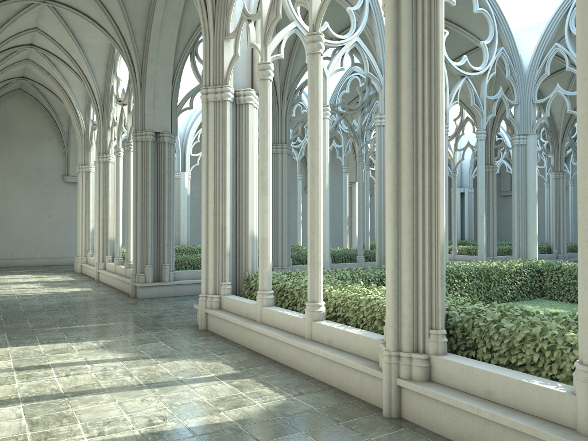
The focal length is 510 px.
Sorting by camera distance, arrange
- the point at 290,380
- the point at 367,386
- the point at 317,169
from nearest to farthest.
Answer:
the point at 367,386, the point at 290,380, the point at 317,169

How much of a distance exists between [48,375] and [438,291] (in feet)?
14.7

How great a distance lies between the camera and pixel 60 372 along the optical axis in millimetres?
5995

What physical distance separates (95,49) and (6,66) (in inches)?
193

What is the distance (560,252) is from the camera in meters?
21.7

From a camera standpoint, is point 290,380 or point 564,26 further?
point 564,26

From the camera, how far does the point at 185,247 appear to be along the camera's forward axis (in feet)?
68.4

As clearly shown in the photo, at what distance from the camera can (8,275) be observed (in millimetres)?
18176

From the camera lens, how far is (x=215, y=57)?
8.54 meters

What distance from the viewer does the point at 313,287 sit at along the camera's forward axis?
20.2 feet

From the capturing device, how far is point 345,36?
397 inches

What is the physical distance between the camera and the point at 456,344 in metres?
4.76

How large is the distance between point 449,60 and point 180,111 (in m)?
6.73

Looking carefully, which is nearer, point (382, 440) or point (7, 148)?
point (382, 440)

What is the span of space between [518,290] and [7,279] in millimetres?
15274

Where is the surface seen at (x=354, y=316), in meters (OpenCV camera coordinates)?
(0.72, 1.15, 6.09)

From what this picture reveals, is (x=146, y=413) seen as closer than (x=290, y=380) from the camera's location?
Yes

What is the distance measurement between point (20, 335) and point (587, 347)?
312 inches

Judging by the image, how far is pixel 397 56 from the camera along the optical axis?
15.2 feet

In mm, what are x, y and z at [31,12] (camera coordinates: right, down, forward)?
(-7315, -5793, 14210)

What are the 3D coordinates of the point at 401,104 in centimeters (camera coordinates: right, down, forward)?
(98, -105, 463)

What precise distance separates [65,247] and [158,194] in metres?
12.9

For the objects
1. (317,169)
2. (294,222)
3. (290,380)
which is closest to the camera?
(290,380)
